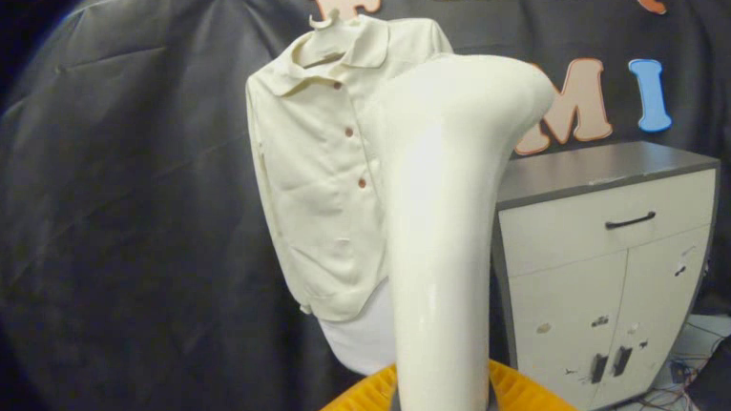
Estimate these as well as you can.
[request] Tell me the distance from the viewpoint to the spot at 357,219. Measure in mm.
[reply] Approx. 550 millimeters
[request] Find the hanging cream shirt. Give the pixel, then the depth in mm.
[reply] 317,186, 560 millimeters
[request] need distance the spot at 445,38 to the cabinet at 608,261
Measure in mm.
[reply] Approx. 568 millimeters
